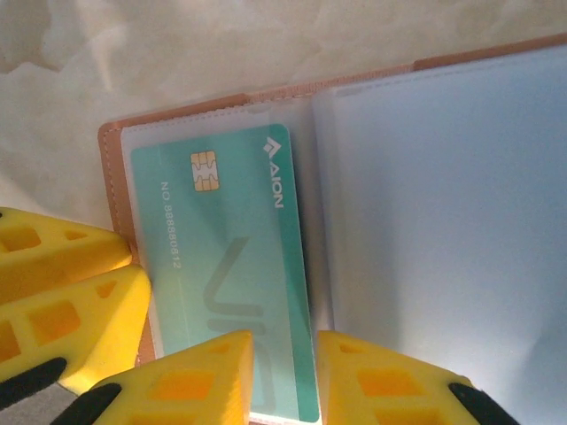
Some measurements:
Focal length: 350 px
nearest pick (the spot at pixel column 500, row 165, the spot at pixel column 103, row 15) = the spot at pixel column 500, row 165
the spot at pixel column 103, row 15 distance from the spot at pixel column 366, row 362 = 130 mm
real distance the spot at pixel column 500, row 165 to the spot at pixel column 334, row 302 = 52 mm
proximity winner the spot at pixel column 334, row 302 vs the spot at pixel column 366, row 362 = the spot at pixel column 366, row 362
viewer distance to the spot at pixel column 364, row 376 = 69 mm
